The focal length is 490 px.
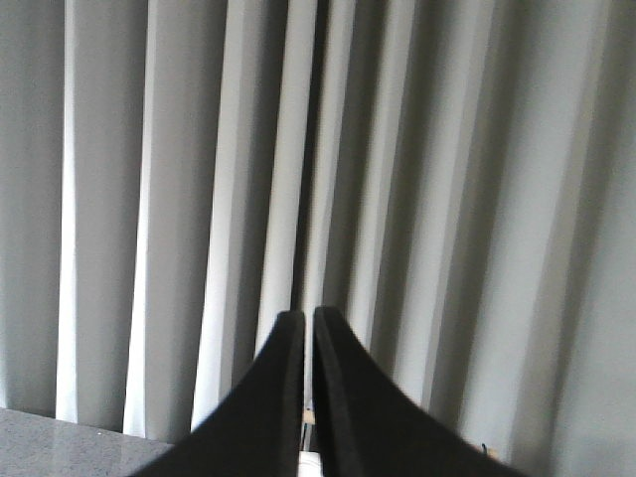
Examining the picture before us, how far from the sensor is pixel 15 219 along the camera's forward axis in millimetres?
708

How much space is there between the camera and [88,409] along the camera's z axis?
0.762 metres

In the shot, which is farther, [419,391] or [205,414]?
[205,414]

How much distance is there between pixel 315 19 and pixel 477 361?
500 millimetres

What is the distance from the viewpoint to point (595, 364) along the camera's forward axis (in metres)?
0.649

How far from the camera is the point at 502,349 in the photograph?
65.5 cm

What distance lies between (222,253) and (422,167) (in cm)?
29.2

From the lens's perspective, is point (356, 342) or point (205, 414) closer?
point (356, 342)

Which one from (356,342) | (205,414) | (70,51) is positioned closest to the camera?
(356,342)

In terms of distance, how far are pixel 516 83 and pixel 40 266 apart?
2.369 ft

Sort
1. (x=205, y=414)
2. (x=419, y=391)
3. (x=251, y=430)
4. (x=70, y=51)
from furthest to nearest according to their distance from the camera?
(x=205, y=414), (x=419, y=391), (x=70, y=51), (x=251, y=430)

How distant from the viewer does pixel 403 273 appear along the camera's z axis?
2.211ft

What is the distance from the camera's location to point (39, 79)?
66.8 cm

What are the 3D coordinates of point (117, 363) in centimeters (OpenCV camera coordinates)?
(-31.3, 22.9, 76.7)

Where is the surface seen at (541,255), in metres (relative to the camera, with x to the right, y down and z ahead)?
(0.278, 0.049, 0.613)

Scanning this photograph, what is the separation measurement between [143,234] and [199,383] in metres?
0.239

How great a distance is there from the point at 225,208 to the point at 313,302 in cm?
17.5

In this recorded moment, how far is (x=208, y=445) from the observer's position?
0.064m

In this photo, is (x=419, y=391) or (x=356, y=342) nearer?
(x=356, y=342)

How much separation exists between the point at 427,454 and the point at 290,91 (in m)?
0.571

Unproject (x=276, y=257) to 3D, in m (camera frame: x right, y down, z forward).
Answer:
(-0.057, 0.056, 0.666)

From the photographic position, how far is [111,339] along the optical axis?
0.752 metres

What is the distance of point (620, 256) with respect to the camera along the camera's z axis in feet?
2.047
